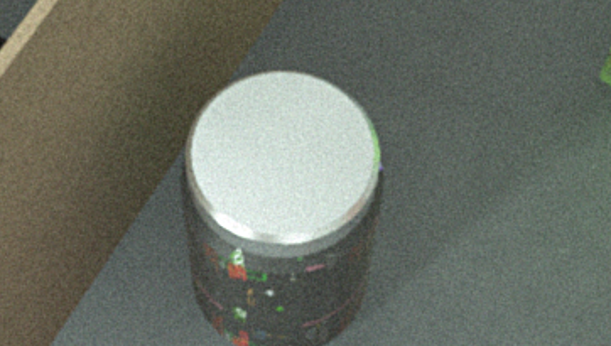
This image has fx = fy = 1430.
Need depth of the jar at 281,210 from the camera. approximately 440 mm
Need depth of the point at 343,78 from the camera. approximately 583 mm
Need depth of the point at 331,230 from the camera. approximately 439 mm
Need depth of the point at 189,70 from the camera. approximately 529 mm
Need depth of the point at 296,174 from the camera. approximately 445 mm
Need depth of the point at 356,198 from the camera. approximately 442 mm
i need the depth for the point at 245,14 approximately 560 mm
